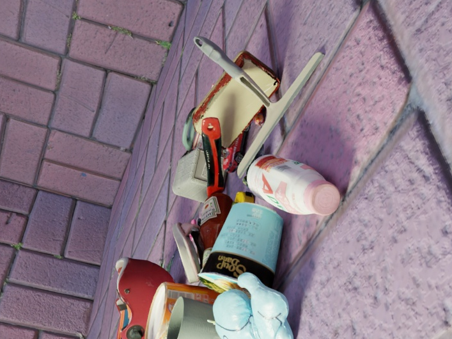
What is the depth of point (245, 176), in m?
0.983
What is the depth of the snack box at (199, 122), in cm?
131.4
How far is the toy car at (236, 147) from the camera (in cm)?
117.4
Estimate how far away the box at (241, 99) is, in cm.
108.0
